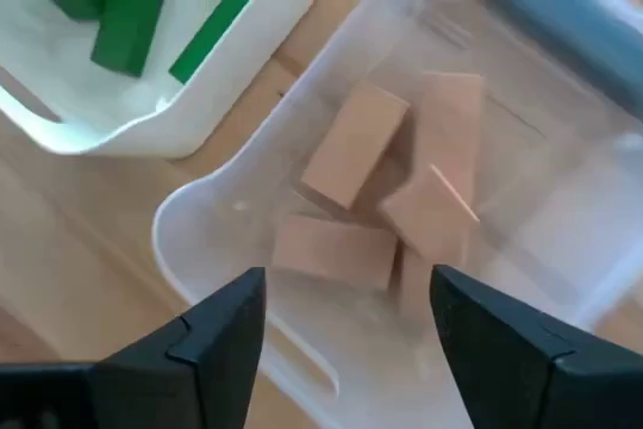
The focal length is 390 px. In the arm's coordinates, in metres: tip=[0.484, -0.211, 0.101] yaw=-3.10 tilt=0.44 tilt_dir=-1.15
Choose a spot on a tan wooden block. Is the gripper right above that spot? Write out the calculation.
Tan wooden block: at (431, 216)
Spot straight below the gripper: (365, 259)
Gap right in the image ≈ 0.029 m
Gap up in the image ≈ 0.021 m
Image right, in the arm's axes = (cos(yaw), sin(yaw)) = (cos(-3.10), sin(-3.10)) = (-0.999, -0.042)
Image up, in the arm's axes = (-sin(yaw), cos(yaw)) = (0.042, -0.999)
Move = gap right × image right + gap up × image up = 0.029 × (-0.999, -0.042) + 0.021 × (0.042, -0.999) = (-0.028, -0.022) m
Goal = tip + move = (0.484, -0.211) + (-0.028, -0.022) = (0.456, -0.233) m
Distance to move = √((-0.028)² + (-0.022)²) = 0.036 m
Lined up (within 0.02 m)? 0.036 ≥ 0.02, so no
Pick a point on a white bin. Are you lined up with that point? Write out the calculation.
White bin: at (18, 64)
Spot straight below the gripper: (365, 259)
Gap right in the image ≈ -0.217 m
Gap up in the image ≈ 0.119 m
Image right, in the arm's axes = (cos(yaw), sin(yaw)) = (cos(-3.10), sin(-3.10)) = (-0.999, -0.042)
Image up, in the arm's axes = (-sin(yaw), cos(yaw)) = (0.042, -0.999)
Move = gap right × image right + gap up × image up = -0.217 × (-0.999, -0.042) + 0.119 × (0.042, -0.999) = (0.222, -0.110) m
Goal = tip + move = (0.484, -0.211) + (0.222, -0.110) = (0.706, -0.321) m
Distance to move = √(0.222² + (-0.110)²) = 0.248 m
Lined up (within 0.02 m)? 0.248 ≥ 0.02, so no
